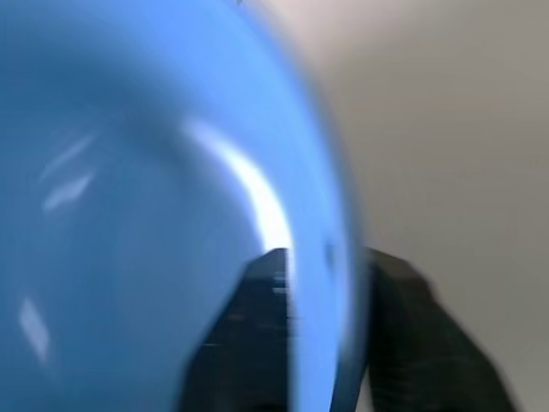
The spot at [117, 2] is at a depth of 0.097m.
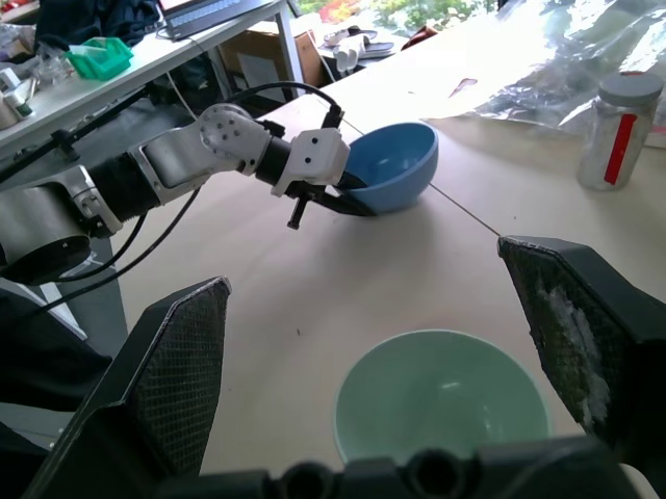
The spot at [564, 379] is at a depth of 0.076m.
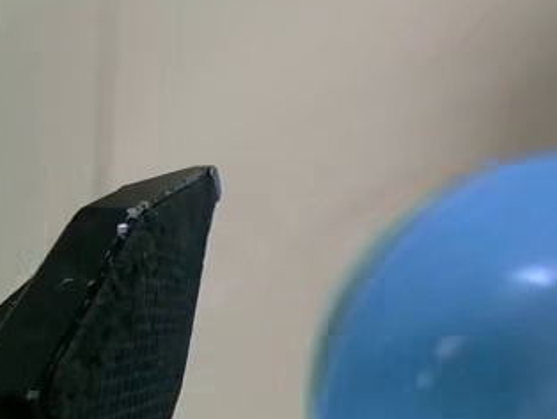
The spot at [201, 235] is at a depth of 0.098m.
